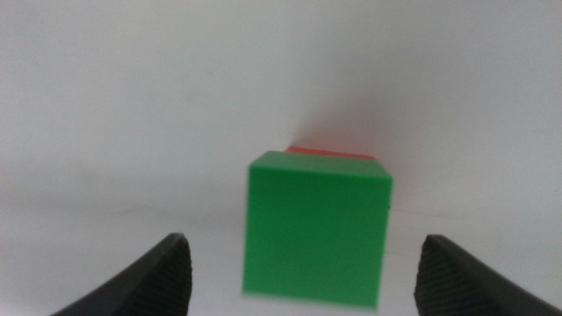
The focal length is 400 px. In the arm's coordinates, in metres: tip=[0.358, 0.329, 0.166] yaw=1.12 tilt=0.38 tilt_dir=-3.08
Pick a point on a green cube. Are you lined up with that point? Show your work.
Green cube: at (319, 196)
Where the gripper would land: (313, 242)
Offset right in the image ≈ 0.002 m
Offset up in the image ≈ 0.017 m
Image right, in the arm's axes = (cos(yaw), sin(yaw)) = (cos(1.12), sin(1.12)) = (0.436, 0.900)
Image up, in the arm's axes = (-sin(yaw), cos(yaw)) = (-0.900, 0.436)
Move = offset right · image right + offset up · image up = 0.002 · (0.436, 0.900) + 0.017 · (-0.900, 0.436) = (-0.014, 0.009) m
Goal = tip + move = (0.358, 0.329) + (-0.014, 0.009) = (0.344, 0.338) m
Distance to move = √((-0.014)² + 0.009²) = 0.017 m
Lined up (within 0.02 m)? 0.017 < 0.02, so yes
